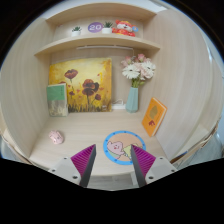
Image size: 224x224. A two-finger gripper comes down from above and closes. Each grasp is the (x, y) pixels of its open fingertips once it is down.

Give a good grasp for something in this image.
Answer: [[51, 142], [62, 134]]

